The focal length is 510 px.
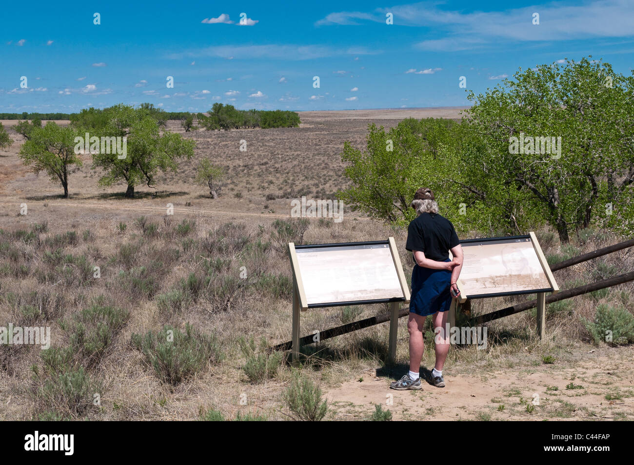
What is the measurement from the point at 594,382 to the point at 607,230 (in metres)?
7.80

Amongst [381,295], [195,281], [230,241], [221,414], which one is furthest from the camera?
[230,241]

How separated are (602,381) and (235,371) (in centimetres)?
404

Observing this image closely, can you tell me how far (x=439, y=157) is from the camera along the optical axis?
14.4 m

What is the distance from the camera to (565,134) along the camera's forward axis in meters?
11.7

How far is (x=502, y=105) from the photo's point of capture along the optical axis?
13125 millimetres

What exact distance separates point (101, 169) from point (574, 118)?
44.3m

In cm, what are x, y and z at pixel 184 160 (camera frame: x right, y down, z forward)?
(-1371, -747, 5231)

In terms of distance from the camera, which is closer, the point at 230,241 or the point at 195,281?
the point at 195,281

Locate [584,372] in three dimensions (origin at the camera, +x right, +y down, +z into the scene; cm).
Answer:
(295, 155, 558)

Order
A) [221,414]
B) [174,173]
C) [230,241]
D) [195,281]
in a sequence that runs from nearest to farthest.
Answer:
[221,414] → [195,281] → [230,241] → [174,173]

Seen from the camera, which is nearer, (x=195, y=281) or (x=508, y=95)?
(x=195, y=281)

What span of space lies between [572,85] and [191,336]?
11.6 m

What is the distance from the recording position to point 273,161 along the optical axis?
170ft

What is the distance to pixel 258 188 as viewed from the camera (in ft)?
119

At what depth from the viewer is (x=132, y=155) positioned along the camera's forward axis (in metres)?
31.0

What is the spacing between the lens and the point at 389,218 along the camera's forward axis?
56.2 ft

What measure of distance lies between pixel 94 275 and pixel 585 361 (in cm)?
897

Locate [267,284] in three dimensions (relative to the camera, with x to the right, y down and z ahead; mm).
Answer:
(-897, 946, 9250)

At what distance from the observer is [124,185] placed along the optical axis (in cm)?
3784

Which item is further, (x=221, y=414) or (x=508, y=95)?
(x=508, y=95)

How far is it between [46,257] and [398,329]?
8.75 m

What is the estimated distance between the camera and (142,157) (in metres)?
31.4
